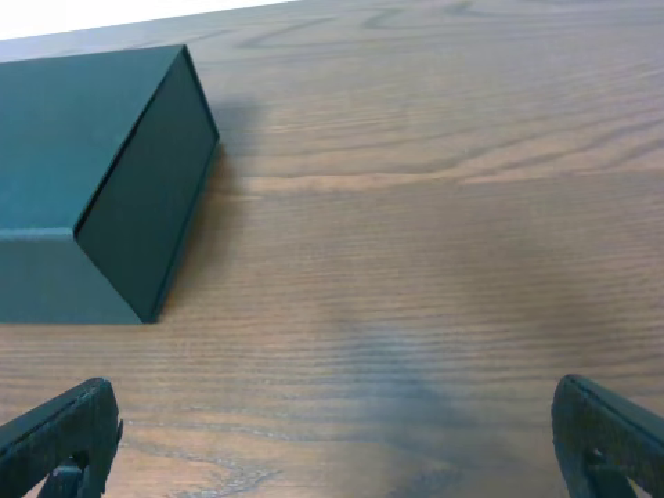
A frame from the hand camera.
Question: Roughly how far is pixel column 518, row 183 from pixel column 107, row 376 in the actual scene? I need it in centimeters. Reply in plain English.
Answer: My estimate is 27.9 cm.

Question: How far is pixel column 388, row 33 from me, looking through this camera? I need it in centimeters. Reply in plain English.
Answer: Around 45.6 cm.

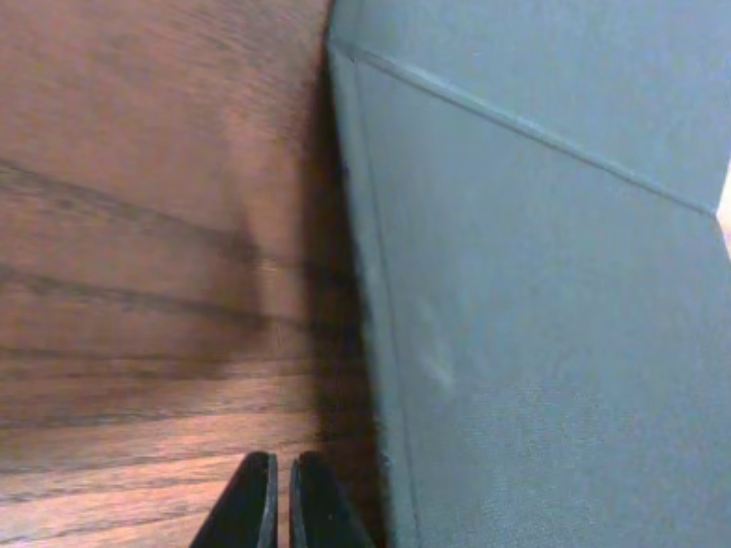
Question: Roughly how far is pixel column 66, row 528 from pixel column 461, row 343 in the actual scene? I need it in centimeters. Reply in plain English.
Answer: My estimate is 8.2 cm.

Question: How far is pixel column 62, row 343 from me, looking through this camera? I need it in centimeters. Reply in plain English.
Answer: Around 8.9 cm.

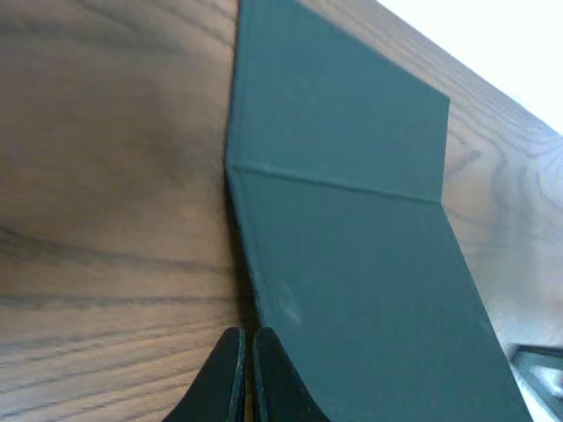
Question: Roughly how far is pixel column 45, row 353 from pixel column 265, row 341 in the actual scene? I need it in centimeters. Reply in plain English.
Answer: My estimate is 7.1 cm.

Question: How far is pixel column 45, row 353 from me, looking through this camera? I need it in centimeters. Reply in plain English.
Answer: Around 10.5 cm.

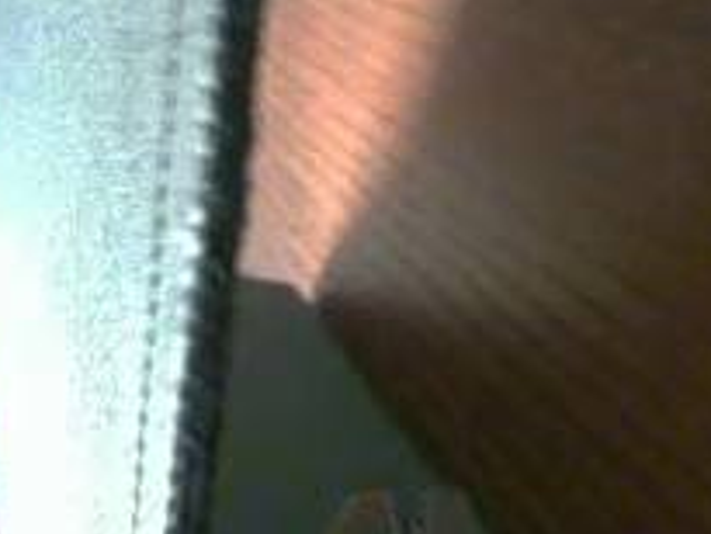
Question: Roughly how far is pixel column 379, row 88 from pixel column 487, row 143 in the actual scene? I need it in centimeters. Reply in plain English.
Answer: My estimate is 5.3 cm.

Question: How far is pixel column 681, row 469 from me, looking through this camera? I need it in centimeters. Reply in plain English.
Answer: Around 16.4 cm.

